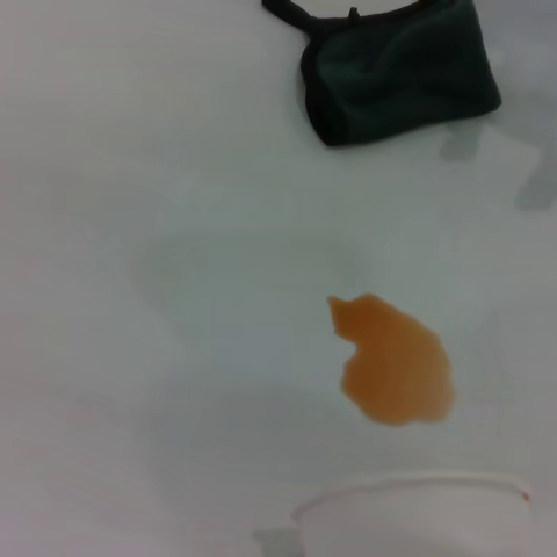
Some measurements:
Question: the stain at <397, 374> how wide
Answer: roughly 4.5 cm

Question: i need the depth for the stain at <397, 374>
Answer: The camera is 30.0 cm from the stain at <397, 374>.

